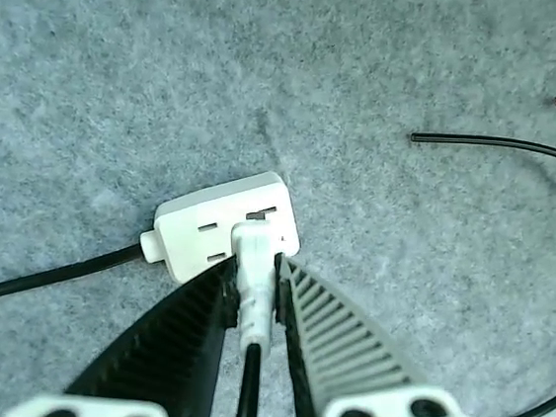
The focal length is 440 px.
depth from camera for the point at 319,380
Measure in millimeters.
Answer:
Estimated at 84 millimeters.
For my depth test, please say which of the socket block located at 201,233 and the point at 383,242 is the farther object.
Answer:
The point at 383,242 lies farther out.
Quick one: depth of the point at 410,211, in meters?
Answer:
Approximately 0.201 meters.
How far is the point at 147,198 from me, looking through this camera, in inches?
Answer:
Somewhere near 6.6 inches.
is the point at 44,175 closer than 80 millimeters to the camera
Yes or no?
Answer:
No.
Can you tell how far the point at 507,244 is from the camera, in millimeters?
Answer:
Estimated at 220 millimeters.
